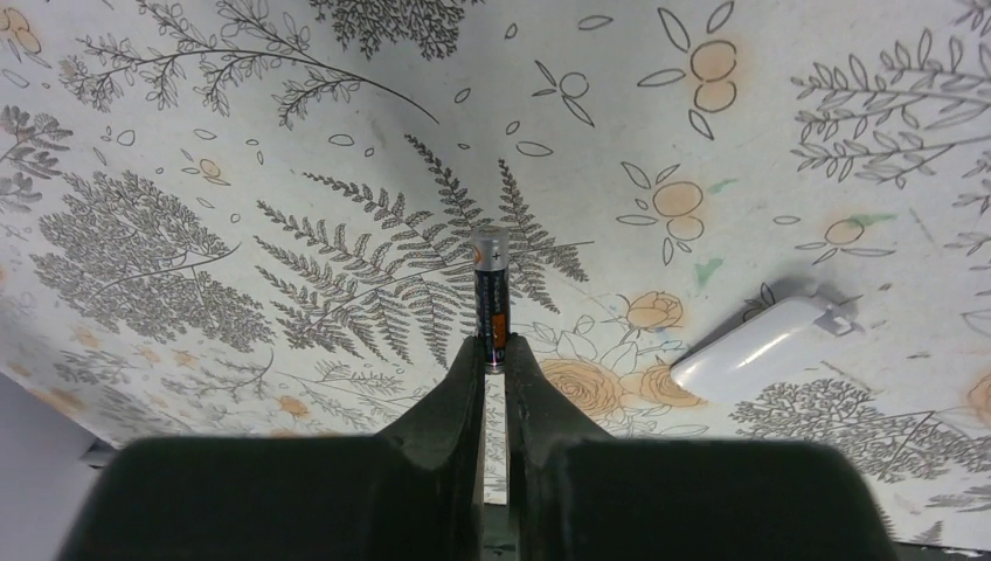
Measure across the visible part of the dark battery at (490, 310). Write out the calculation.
Real size ≈ 4.0 cm
Edges: (490, 226), (490, 369)
Size in pixels = 369 - 226 = 143 px
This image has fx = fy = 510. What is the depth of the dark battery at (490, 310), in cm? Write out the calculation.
Depth = focal length · real size / size in pixels = 510 · 4.0 / 143 = 14.3 cm
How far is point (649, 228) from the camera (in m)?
0.145
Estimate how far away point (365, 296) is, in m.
0.203
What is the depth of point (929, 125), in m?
0.109
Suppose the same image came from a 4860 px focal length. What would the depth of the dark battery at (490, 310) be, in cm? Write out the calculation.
Depth = focal length · real size / size in pixels = 4860 · 4.0 / 143 = 135.9 cm
